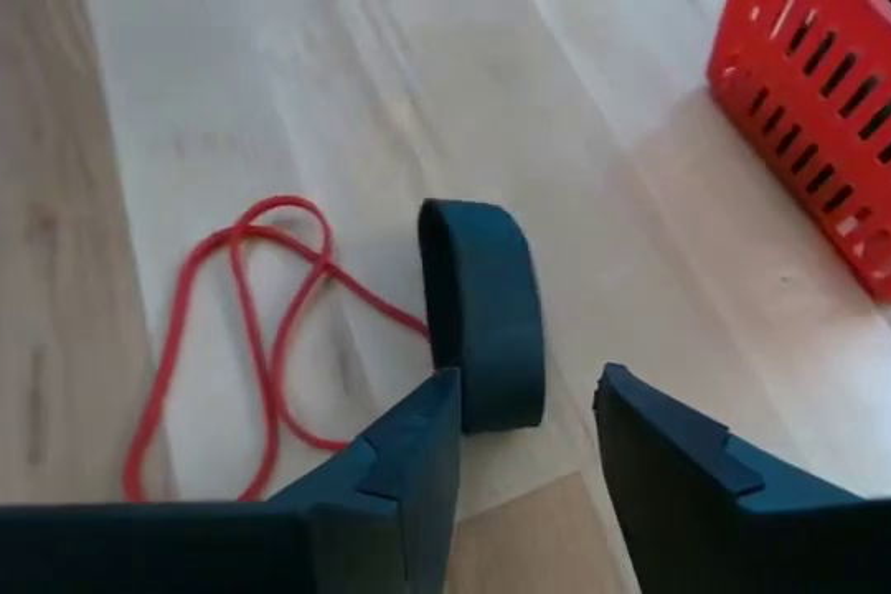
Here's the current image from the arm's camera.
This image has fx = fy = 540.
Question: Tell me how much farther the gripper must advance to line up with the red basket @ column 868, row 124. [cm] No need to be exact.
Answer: I'd say 3 centimetres.

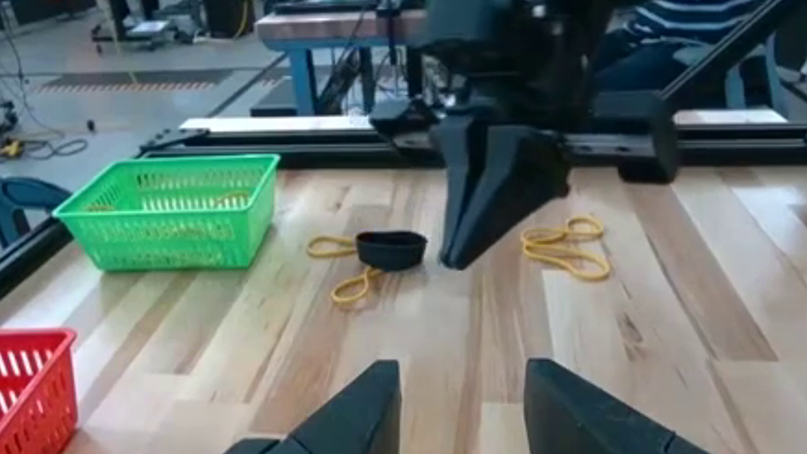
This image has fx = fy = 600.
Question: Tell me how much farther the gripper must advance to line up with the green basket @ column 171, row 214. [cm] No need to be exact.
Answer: I'd say 33 centimetres.

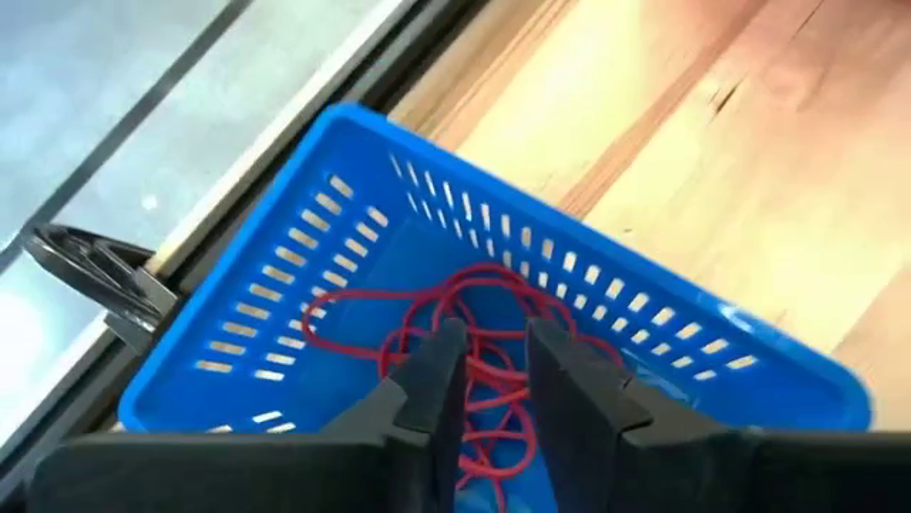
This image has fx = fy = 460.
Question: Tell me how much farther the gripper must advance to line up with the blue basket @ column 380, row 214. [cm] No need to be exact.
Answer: I'd say 7 centimetres.

